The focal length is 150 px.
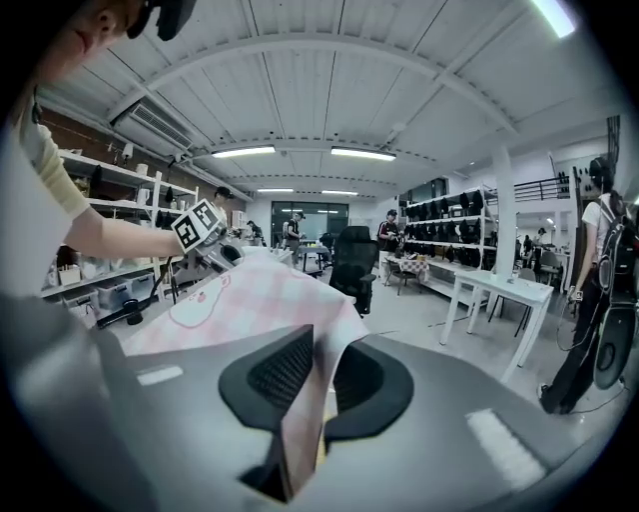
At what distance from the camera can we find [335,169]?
362.6 cm

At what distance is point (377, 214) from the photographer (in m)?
4.671

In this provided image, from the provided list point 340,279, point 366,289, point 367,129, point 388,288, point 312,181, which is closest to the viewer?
point 366,289

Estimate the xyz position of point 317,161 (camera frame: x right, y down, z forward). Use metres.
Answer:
(-0.122, -2.197, 3.270)

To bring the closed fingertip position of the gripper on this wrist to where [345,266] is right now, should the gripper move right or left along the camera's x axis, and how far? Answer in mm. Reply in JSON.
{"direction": "right", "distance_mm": 247}

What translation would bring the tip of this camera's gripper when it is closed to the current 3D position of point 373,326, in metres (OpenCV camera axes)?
(0.606, 0.790, 1.492)

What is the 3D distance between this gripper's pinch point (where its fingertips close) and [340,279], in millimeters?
1461

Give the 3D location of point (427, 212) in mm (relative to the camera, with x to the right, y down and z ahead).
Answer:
(2086, -812, 2571)

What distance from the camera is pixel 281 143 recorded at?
235.4 cm

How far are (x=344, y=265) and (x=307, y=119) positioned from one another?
2245 millimetres

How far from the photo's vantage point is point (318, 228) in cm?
474.4

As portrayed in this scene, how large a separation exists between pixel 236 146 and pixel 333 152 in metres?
1.894

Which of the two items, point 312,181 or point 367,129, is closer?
point 367,129

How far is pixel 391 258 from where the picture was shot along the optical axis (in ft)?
9.372

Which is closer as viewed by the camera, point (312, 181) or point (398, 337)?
point (398, 337)

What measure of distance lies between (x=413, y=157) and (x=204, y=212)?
11.948 feet

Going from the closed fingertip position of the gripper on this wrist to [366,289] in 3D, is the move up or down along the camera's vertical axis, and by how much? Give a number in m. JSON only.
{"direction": "down", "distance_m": 0.227}

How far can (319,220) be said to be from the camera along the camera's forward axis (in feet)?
15.479

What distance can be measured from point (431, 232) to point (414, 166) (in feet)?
5.344

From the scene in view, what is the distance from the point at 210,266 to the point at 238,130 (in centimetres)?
297.2

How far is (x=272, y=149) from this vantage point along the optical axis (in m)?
2.140

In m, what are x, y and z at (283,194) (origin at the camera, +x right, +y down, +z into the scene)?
(-1.266, -1.917, 4.621)

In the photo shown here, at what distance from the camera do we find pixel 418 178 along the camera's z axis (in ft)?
10.957

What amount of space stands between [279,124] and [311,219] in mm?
2965

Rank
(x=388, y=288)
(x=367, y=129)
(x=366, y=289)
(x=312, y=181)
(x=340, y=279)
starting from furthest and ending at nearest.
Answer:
(x=312, y=181) → (x=388, y=288) → (x=367, y=129) → (x=340, y=279) → (x=366, y=289)

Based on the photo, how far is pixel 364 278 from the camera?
1.075 metres

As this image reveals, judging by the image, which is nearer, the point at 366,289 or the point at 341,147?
the point at 366,289
